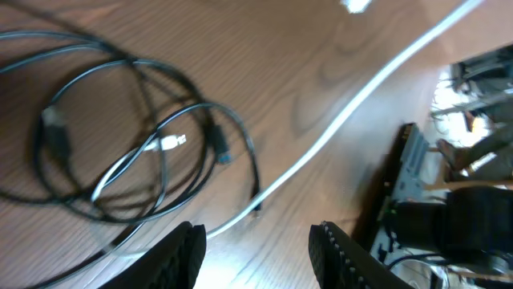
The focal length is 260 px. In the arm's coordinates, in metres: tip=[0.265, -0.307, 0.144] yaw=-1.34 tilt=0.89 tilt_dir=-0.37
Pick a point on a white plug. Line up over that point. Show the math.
White plug: at (171, 140)
Going straight down, the gripper lands at: (154, 219)
Gap right in the image ~ 0.010 m
Gap up in the image ~ 0.069 m
Image right, in the arm's axes = (cos(yaw), sin(yaw)) = (cos(-1.34), sin(-1.34)) = (0.229, -0.973)
Image up, in the arm's axes = (-sin(yaw), cos(yaw)) = (0.973, 0.229)
Move = gap right * image right + gap up * image up = 0.010 * (0.229, -0.973) + 0.069 * (0.973, 0.229) = (0.069, 0.006) m
Goal = tip + move = (0.265, -0.307) + (0.069, 0.006) = (0.334, -0.301) m
Distance to move = sqrt(0.069**2 + 0.006**2) = 0.069 m
Already lined up (within 0.02 m)? 0.069 >= 0.02, so no
